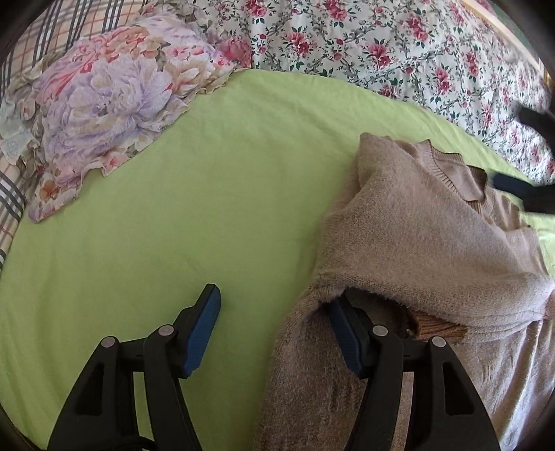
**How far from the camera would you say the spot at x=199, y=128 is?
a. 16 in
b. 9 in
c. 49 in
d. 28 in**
b

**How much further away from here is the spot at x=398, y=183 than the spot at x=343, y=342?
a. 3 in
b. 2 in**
b

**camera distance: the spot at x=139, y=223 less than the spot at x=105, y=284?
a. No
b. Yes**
a

